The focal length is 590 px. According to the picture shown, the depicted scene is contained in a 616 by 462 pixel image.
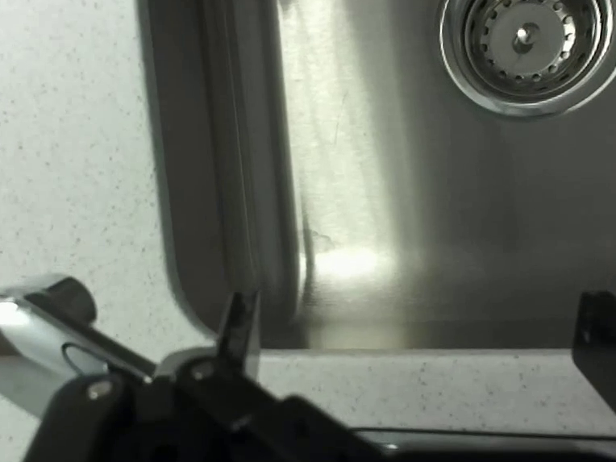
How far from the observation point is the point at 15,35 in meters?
0.283

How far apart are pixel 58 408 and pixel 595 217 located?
1.165 ft

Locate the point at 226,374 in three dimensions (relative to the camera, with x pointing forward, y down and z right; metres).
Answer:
(0.114, 0.028, -0.016)

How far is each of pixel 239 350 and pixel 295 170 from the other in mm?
291

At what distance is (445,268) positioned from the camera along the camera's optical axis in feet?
1.299

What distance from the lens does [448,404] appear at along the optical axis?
0.856 feet

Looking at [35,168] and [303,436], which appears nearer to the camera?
[303,436]

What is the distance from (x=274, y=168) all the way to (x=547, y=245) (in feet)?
0.609

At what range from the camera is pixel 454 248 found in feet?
1.298

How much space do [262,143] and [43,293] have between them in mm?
265

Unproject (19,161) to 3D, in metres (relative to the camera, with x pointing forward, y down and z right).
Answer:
(0.293, -0.035, -0.144)

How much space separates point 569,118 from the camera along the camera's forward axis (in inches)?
14.78

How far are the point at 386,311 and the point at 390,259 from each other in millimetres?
36

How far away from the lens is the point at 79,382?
4.23 inches

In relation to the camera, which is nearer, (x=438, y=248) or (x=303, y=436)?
(x=303, y=436)

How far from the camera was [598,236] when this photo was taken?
1.230ft

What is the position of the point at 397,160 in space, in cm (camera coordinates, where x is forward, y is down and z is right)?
(40.1, -4.7, 6.0)

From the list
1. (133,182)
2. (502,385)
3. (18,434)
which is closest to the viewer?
(502,385)

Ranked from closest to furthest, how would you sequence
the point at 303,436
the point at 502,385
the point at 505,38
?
the point at 303,436 → the point at 502,385 → the point at 505,38

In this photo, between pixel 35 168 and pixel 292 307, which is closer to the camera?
pixel 35 168

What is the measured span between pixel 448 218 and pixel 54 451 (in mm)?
335

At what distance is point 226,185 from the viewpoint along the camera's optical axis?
15.13 inches

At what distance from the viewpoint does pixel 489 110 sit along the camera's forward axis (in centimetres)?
38.6
